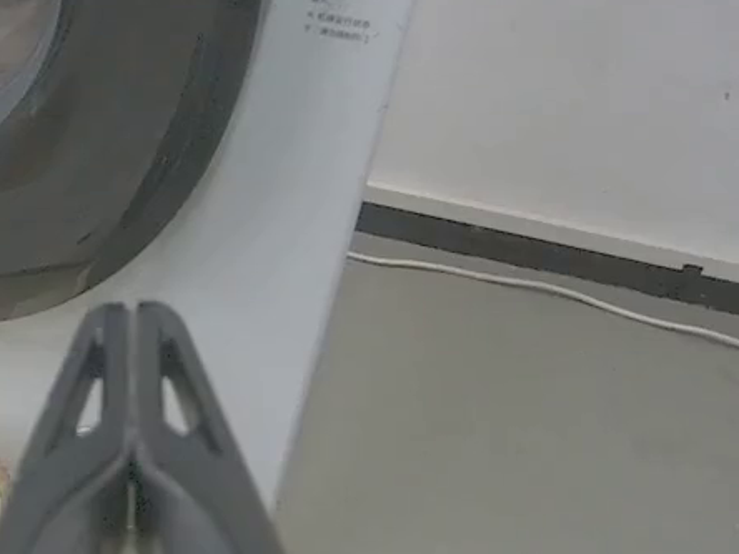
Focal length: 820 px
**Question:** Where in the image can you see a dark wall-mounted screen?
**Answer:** There isn't a dark wall-mounted screen in this view.

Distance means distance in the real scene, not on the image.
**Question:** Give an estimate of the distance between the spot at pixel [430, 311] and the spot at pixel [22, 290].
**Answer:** about 62.9 centimetres

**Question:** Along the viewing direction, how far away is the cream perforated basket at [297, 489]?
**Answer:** I don't see any cream perforated basket in this image.

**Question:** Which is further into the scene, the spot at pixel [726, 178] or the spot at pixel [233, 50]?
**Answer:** the spot at pixel [726, 178]

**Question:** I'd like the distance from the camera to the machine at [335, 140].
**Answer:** about 41.3 centimetres

